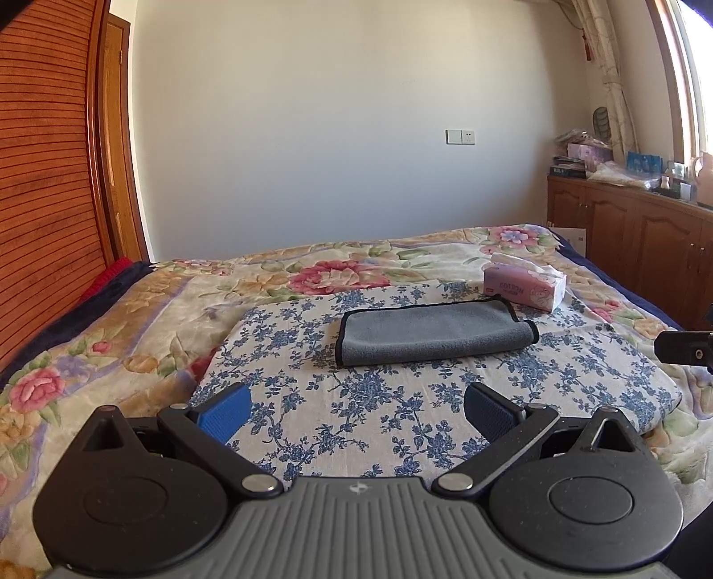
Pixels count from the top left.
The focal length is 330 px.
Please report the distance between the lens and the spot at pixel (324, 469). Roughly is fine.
roughly 28 cm
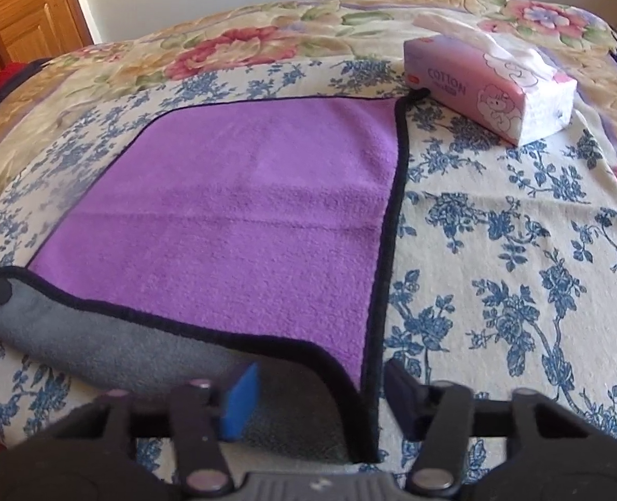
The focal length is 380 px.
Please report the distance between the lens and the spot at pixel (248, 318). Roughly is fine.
roughly 20 cm
